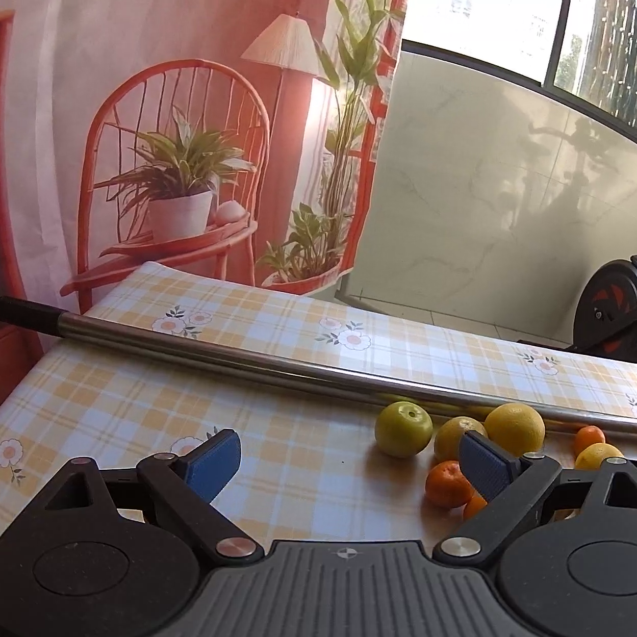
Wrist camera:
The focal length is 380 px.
Prompt: In the camera image, which one lacks the other on its left side: the green apple or the long metal tube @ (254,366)?
(A) the green apple
(B) the long metal tube
Response: B

Prompt: If we want the green apple and the long metal tube less likely to touch, which way should the long metal tube be nudged sideways in the picture, left or right?
(A) left
(B) right
Response: A

Prompt: Should a rope on the lemon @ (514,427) be pulled rightwards to centre it in the frame?
(A) yes
(B) no
Response: B

